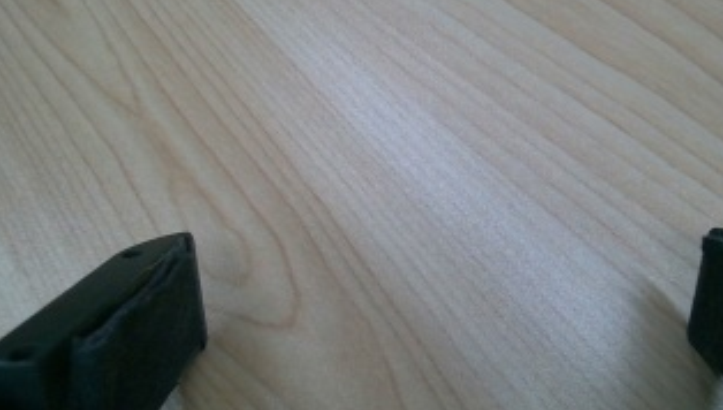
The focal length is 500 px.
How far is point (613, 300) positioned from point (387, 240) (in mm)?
46

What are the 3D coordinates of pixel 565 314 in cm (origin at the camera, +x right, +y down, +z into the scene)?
(4.0, 2.1, 9.4)

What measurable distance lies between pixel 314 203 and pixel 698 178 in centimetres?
8.5

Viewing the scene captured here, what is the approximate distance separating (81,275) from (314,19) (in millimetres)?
83

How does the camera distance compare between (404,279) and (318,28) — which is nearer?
(404,279)

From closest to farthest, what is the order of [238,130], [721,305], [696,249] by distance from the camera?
[721,305] < [696,249] < [238,130]

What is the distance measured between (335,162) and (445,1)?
0.059 meters

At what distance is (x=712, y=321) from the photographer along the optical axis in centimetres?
7.5

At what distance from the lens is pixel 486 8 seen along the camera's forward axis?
13.4 cm

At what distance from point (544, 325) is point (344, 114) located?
0.214ft

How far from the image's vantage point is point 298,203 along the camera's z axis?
0.110 metres

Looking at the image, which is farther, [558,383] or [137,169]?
[137,169]

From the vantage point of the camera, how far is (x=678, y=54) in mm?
123

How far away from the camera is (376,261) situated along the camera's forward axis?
102 mm

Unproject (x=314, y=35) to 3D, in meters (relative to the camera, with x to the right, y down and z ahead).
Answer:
(-0.012, -0.044, 0.133)

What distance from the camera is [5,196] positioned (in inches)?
4.55

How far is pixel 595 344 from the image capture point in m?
0.091

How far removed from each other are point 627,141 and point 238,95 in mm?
93

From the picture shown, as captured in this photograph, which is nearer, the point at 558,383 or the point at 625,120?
the point at 558,383

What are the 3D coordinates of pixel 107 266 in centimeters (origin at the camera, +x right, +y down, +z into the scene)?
(-3.4, 0.8, 7.0)

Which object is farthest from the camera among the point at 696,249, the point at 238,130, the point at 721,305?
the point at 238,130

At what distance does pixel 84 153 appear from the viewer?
120 mm

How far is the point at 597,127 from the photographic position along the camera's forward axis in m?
0.114
